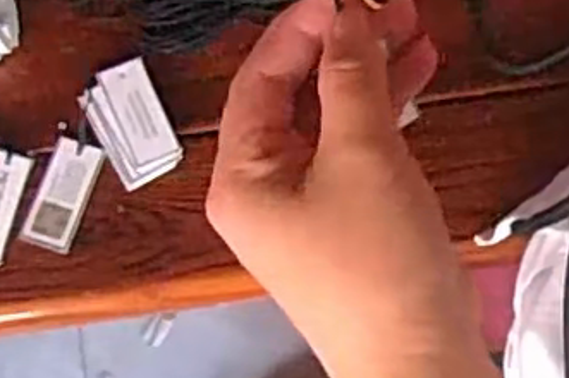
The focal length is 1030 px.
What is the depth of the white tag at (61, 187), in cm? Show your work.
Edges: (83, 141), (42, 247)
Physical size ≈ 6.0 cm
Apparent size = √((83 - 42)² + (247 - 141)²) = 114 px
Depth = focal length × physical size / apparent size = 1030 × 6.0 / 114 = 54.2 cm
